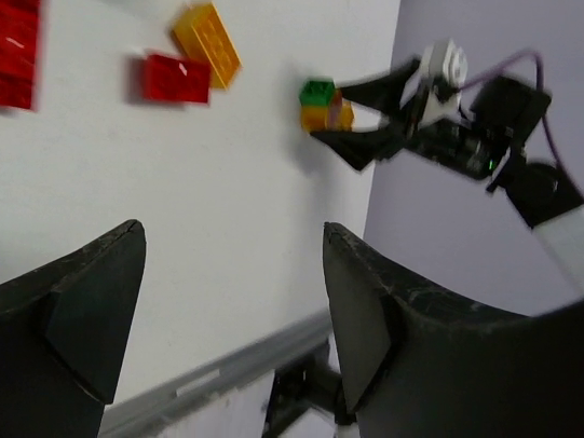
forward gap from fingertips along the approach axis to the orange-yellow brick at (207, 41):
206 millimetres
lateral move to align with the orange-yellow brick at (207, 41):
left by 27 millimetres
